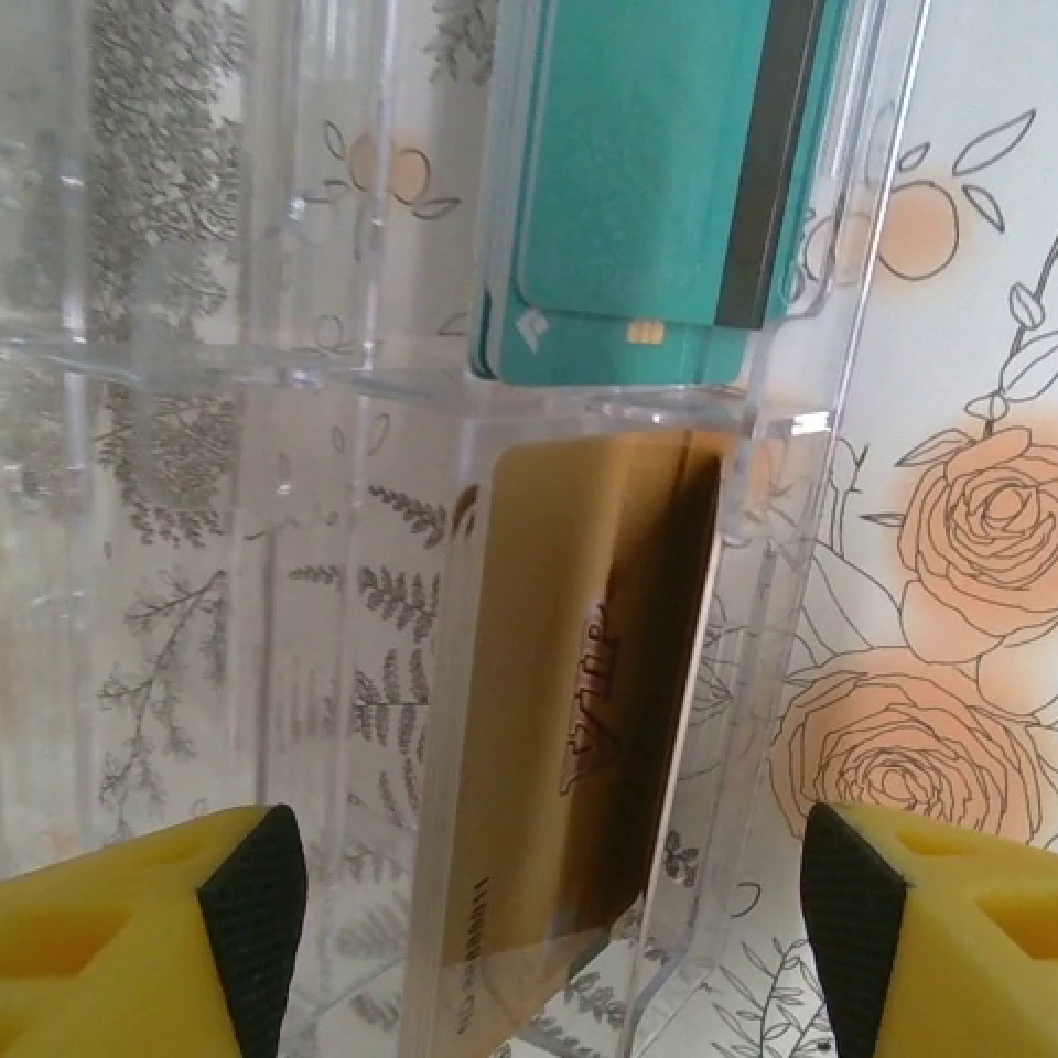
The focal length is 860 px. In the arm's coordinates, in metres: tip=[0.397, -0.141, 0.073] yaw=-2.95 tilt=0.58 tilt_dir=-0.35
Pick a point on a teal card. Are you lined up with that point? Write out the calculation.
Teal card: pixel (649, 179)
Spot straight below the gripper: (714, 689)
Offset right in the picture ≈ 0.005 m (measured in the arm's xy plane; from this camera angle, the point appears left of the landing spot)
Offset up in the picture ≈ 0.071 m
Picture right, in the arm's axes = (cos(yaw), sin(yaw)) = (cos(-2.95), sin(-2.95)) = (-0.982, -0.190)
Picture up, in the arm's axes = (-sin(yaw), cos(yaw)) = (0.190, -0.982)
Move = offset right · picture right + offset up · picture up = 0.005 · (-0.982, -0.190) + 0.071 · (0.190, -0.982) = (0.009, -0.071) m
Goal = tip + move = (0.397, -0.141) + (0.009, -0.071) = (0.406, -0.212) m
Length of the move = √(0.009² + (-0.071)²) = 0.072 m
Lined up (within 0.02 m)? 0.072 ≥ 0.02, so no
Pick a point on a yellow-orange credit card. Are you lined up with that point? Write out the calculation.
Yellow-orange credit card: pixel (571, 706)
Spot straight below the gripper: (714, 689)
Offset right in the picture ≈ -0.009 m
Offset up in the picture ≈ 0.007 m
Picture right, in the arm's axes = (cos(yaw), sin(yaw)) = (cos(-2.95), sin(-2.95)) = (-0.982, -0.190)
Picture up, in the arm's axes = (-sin(yaw), cos(yaw)) = (0.190, -0.982)
Move = offset right · picture right + offset up · picture up = -0.009 · (-0.982, -0.190) + 0.007 · (0.190, -0.982) = (0.010, -0.005) m
Goal = tip + move = (0.397, -0.141) + (0.010, -0.005) = (0.407, -0.146) m
Length of the move = √(0.010² + (-0.005)²) = 0.011 m
Lined up (within 0.02 m)? 0.011 < 0.02, so yes
